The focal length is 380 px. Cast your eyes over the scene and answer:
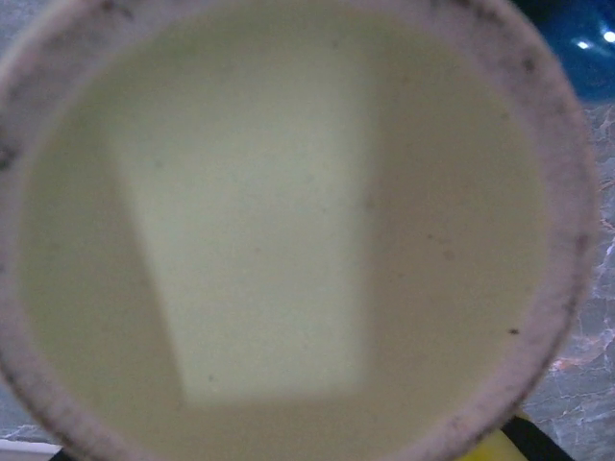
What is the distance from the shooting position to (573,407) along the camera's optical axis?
187mm

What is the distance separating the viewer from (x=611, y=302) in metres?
0.166

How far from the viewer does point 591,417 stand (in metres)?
0.190

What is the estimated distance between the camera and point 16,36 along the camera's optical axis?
0.369 feet

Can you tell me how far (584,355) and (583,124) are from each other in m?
0.109

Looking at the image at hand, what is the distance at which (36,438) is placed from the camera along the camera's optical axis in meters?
0.165

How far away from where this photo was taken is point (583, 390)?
183 millimetres

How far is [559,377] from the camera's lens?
17.9cm

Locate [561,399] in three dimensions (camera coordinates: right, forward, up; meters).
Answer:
(0.127, 0.184, -0.082)

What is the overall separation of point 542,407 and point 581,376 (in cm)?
2.4

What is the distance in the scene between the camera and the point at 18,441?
0.165m

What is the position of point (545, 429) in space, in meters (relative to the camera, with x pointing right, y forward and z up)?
(0.123, 0.191, -0.101)

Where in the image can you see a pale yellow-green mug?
[288, 230]
